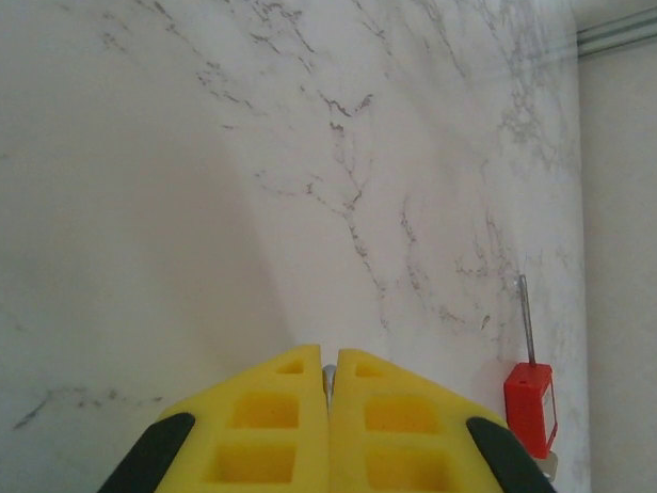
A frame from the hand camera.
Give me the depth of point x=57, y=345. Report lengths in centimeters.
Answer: 6.8 cm
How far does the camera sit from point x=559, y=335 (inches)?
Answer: 16.1 in
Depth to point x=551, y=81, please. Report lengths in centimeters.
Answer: 42.4 cm
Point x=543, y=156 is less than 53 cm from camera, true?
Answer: yes
